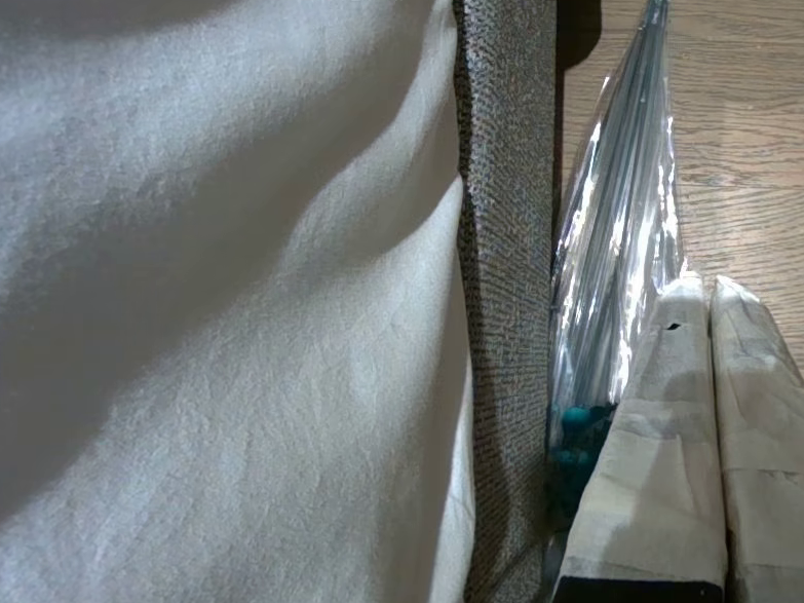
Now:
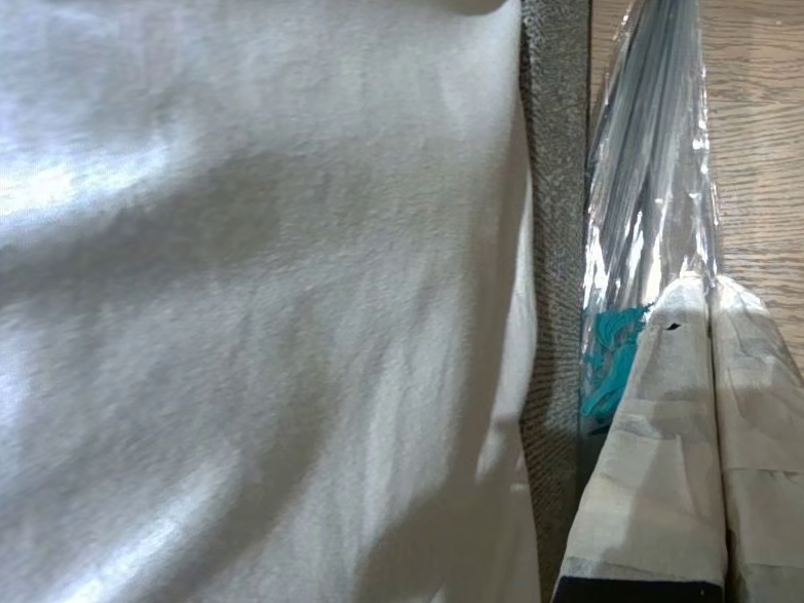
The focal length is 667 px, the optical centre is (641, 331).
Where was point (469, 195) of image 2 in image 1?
[376, 485]
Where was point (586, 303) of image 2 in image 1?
[553, 400]
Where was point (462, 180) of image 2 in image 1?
[367, 476]
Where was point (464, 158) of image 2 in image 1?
[370, 449]
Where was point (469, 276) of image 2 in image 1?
[376, 566]
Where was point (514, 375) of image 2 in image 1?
[445, 589]
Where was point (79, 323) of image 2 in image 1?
out of view
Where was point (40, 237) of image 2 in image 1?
out of view
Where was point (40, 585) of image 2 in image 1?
out of view
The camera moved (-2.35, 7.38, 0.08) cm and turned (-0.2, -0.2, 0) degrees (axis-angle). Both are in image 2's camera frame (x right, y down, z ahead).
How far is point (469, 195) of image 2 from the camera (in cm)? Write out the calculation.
Match in image 1: (376, 485)
Lens distortion: small
With the camera's turn undone = (376, 485) rotated by (0.2, 0.2, 0) degrees = (379, 482)
Shift in y = 482 - 195 = 287 px
Pixels from centre = 482 - 331 = 151 px
Depth = (focal length · move down - pixels from centre · move ahead) / shift = (667 · 7.38 - 151 · 0.08) / 287 = (4922.46 - 12.08) / 287 = 4910.38 / 287 = 17.1 cm
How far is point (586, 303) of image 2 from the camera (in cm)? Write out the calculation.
Match in image 1: (553, 400)
Lens distortion: small
With the camera's turn undone = (553, 400) rotated by (0.2, 0.2, 0) degrees = (555, 398)
Shift in y = 398 - 303 = 95 px
Pixels from centre = 398 - 331 = 67 px
Depth = (focal length · move down - pixels from centre · move ahead) / shift = (667 · 7.38 - 67 · 0.08) / 95 = (4922.46 - 5.36) / 95 = 4917.1 / 95 = 51.8 cm
